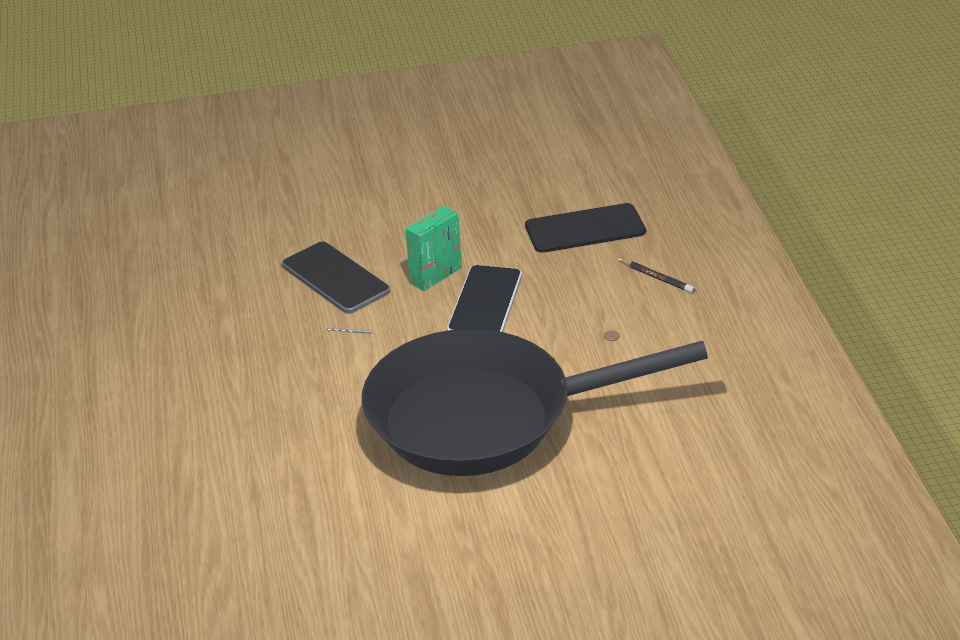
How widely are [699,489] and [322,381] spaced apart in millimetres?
487

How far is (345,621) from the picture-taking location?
186.8 centimetres

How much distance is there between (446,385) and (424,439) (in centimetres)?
10.1

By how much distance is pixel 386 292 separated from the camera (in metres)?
2.317

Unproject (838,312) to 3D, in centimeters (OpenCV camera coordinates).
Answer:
(68.5, -1.4, 343.1)

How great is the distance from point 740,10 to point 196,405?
260.9cm

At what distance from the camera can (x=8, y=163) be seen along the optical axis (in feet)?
8.604

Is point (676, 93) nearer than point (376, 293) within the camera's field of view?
No

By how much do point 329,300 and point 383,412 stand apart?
0.251 metres

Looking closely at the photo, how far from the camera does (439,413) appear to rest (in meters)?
2.121

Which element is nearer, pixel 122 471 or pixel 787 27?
pixel 122 471

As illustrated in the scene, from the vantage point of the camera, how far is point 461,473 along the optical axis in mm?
2030

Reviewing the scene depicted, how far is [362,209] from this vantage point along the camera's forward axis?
2.483 m

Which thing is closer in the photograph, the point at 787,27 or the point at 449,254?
the point at 449,254

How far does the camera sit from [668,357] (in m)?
2.088

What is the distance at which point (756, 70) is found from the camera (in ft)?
13.713

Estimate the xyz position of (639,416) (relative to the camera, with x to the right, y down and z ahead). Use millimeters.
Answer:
(187, 113, 2107)
